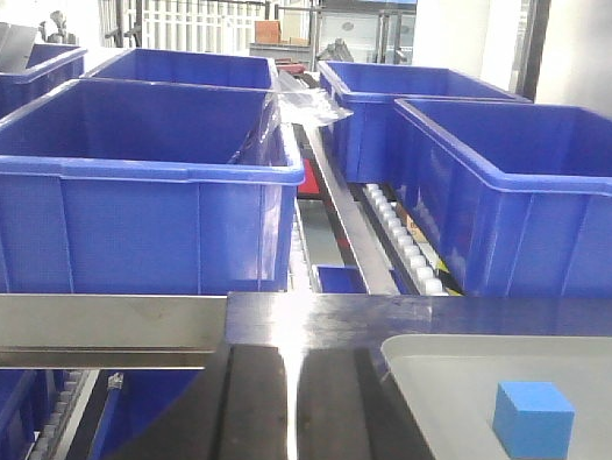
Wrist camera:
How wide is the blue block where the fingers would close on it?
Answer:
4.8 cm.
